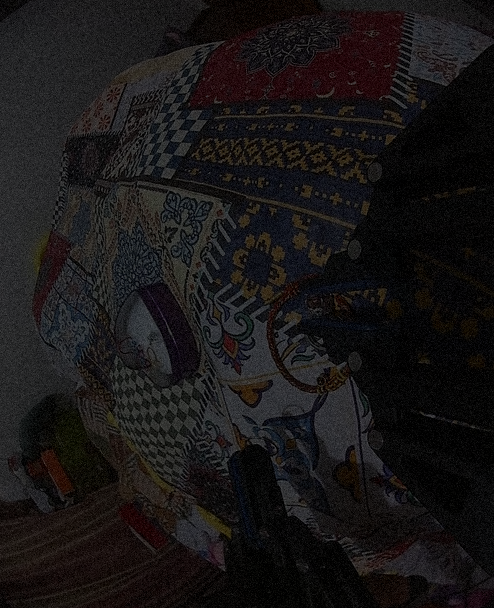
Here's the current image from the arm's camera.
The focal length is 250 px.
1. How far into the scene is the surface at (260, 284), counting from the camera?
~0.154 metres.
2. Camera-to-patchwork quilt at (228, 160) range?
~0.173 metres.
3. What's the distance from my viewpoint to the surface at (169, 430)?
~0.274 metres.
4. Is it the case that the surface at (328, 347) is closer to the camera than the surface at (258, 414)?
Yes.
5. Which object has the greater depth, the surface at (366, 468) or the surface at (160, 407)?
The surface at (160, 407).
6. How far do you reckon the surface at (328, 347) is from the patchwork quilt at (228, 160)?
~0.158 metres.
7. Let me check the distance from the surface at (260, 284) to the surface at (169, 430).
~0.231 metres.
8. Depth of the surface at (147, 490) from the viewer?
~0.646 metres.
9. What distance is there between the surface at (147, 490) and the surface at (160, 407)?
~0.669 metres.
